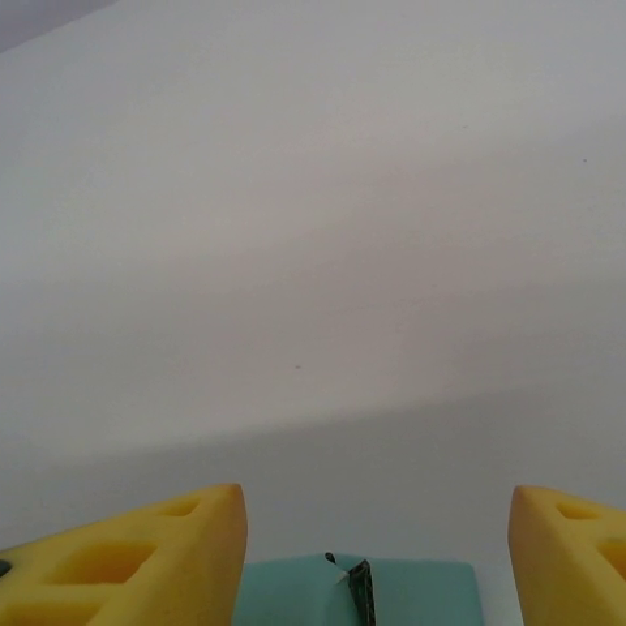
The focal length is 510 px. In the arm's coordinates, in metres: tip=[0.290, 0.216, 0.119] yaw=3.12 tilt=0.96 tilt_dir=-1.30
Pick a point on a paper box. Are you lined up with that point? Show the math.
Paper box: at (299, 592)
Spot straight below the gripper: (499, 530)
Error right in the picture ≈ -0.074 m
Error up in the picture ≈ -0.021 m
Picture right, in the arm's axes = (cos(yaw), sin(yaw)) = (cos(3.12), sin(3.12)) = (-1.000, 0.022)
Picture up, in the arm's axes = (-sin(yaw), cos(yaw)) = (-0.022, -1.000)
Move = error right × picture right + error up × picture up = -0.074 × (-1.000, 0.022) + (-0.021) × (-0.022, -1.000) = (0.074, 0.019) m
Goal = tip + move = (0.290, 0.216) + (0.074, 0.019) = (0.364, 0.235) m
Length of the move = √(0.074² + 0.019²) = 0.076 m
Lined up (within 0.02 m)? 0.076 ≥ 0.02, so no
